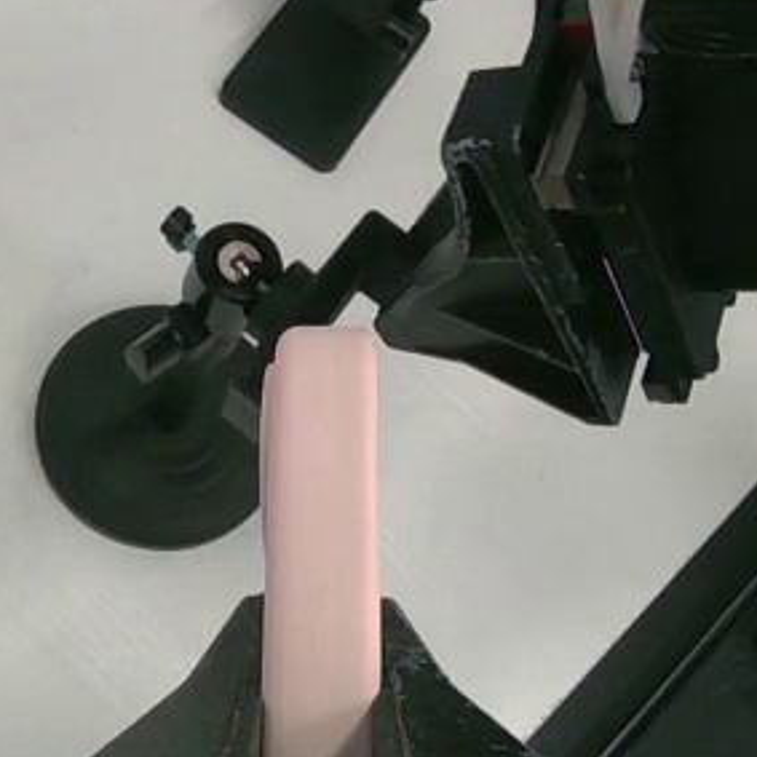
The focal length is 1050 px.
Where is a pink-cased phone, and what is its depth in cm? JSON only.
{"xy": [325, 509], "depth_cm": 11.4}
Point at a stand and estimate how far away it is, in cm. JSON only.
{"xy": [156, 415], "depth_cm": 45.5}
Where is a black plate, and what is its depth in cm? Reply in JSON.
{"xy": [330, 41], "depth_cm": 53.6}
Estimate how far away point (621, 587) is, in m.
0.52
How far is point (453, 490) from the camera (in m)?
0.51
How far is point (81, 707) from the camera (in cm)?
44.0
